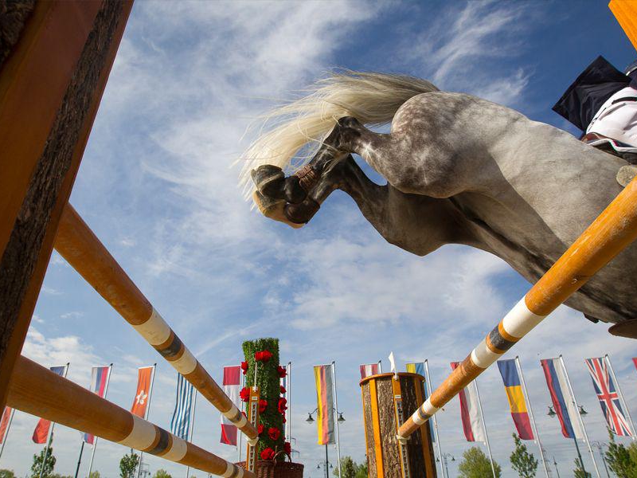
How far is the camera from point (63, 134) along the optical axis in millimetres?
525

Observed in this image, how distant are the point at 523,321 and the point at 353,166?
1.52 metres

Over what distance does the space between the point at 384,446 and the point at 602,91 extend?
2.81m

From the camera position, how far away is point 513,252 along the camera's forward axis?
2064 millimetres

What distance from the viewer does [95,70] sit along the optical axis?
60 centimetres

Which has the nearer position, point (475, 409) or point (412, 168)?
point (412, 168)

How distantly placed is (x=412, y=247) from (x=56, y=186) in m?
2.03

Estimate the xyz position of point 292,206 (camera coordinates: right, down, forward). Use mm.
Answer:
(-141, -174, 2277)

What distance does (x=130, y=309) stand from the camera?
109cm

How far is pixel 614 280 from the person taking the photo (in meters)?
1.72

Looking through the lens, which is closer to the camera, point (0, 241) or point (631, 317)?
point (0, 241)

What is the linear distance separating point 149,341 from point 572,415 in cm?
1670

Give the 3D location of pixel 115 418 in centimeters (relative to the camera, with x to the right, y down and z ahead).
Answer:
(-48, 42, 97)

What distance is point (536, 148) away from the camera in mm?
1838

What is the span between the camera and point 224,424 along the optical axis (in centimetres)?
1144

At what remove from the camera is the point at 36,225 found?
483 mm

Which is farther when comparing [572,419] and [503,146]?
[572,419]

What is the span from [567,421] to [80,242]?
670 inches

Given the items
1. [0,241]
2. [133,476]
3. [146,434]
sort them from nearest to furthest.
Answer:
[0,241], [146,434], [133,476]

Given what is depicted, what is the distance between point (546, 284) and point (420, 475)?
8.99ft

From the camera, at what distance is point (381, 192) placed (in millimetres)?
2465

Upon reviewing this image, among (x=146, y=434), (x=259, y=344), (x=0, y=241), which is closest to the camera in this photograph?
(x=0, y=241)

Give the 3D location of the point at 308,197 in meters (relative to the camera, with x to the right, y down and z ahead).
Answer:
(-0.06, -0.23, 2.37)
